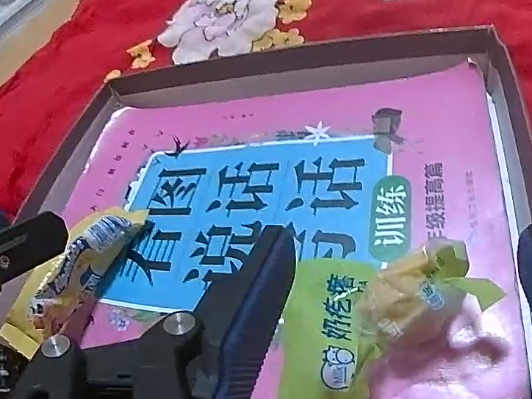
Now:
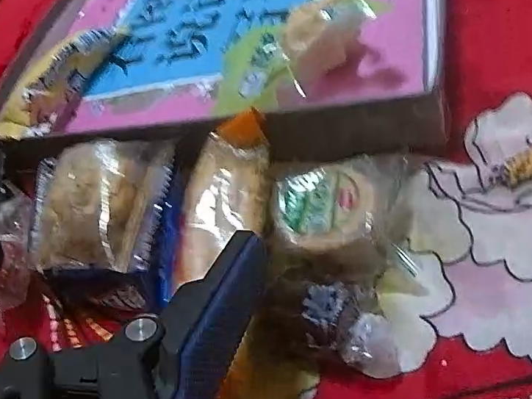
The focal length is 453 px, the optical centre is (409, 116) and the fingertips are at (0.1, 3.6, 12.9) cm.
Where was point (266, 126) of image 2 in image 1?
out of view
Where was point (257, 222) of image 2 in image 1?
out of view
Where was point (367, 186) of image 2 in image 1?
out of view
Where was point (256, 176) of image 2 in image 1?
out of view
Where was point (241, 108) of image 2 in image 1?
out of view
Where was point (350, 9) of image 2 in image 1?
[452, 292]
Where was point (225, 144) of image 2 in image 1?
out of view
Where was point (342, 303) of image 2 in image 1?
out of view
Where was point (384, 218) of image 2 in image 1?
out of view
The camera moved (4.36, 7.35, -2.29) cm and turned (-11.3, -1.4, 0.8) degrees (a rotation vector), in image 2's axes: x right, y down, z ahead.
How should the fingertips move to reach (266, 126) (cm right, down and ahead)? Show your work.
In image 1: out of view, so can't triangulate
Estimated depth ≈ 15.8 cm
Right of the camera ≈ -5.2 cm
Down from the camera ≈ 0.3 cm
Offset = (right, down, depth) - fingertips = (-5.2, 0.3, 15.8) - (0.1, 3.6, 12.9) = (-5.3, -3.3, 2.9) cm
Is that point where the fingertips would close? no
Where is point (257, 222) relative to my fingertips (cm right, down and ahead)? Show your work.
In image 1: out of view, so can't triangulate
Estimated depth ≈ 13.5 cm
Right of the camera ≈ -4.8 cm
Down from the camera ≈ 3.4 cm
Offset = (right, down, depth) - fingertips = (-4.8, 3.4, 13.5) - (0.1, 3.6, 12.9) = (-4.9, -0.2, 0.6) cm
Is that point where the fingertips would close? maybe
